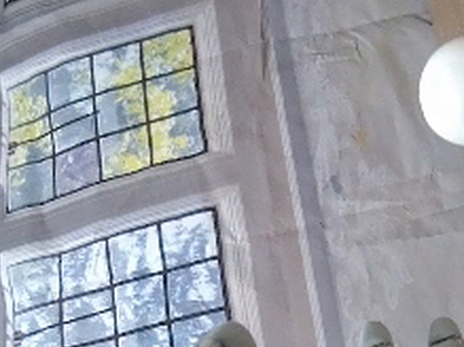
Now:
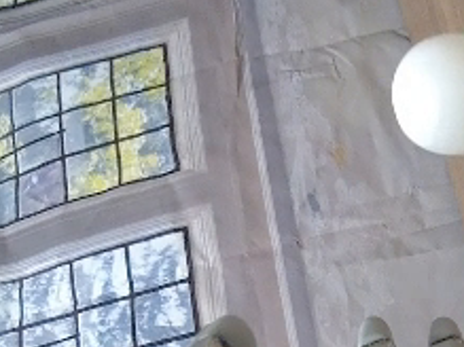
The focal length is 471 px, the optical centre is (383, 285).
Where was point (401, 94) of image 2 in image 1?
[427, 91]
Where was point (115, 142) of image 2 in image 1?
[147, 124]
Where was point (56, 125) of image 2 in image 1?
[90, 107]
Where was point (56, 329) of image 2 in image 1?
[94, 301]
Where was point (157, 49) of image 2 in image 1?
[185, 31]
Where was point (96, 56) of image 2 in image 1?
[126, 38]
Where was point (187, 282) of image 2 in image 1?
[216, 259]
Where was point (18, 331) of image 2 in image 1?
[58, 303]
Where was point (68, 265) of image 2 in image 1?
[104, 241]
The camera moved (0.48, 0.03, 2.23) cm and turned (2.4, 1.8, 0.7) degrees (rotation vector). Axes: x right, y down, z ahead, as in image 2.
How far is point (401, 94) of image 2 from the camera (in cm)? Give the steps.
In image 1: (427, 91)
Lens distortion: small, but non-square pixels can throw off triangulation
Depth by eye ≈ 18.8 cm
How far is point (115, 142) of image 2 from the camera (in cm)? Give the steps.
In image 1: (147, 124)
Lens distortion: small, but non-square pixels can throw off triangulation
Depth by eye ≈ 54.5 cm
